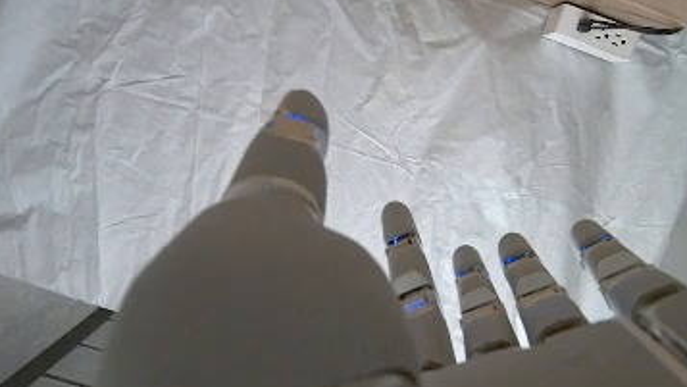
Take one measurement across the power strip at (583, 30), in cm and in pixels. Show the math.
Real span ≈ 14.6 cm
Opposite edges: (549, 17), (632, 50)
Span in pixels = √((632 - 549)² + (50 - 17)²) = 89 px
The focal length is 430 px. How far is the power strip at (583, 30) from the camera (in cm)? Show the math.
Distance from the camera = focal length × real span / span in pixels = 430 × 14.6 / 89 = 70.5 cm
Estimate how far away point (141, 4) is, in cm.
78.0
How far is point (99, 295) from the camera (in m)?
0.98
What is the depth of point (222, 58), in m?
0.80
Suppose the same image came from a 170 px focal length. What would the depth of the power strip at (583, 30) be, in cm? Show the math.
Distance from the camera = focal length × real span / span in pixels = 170 × 14.6 / 89 = 27.9 cm
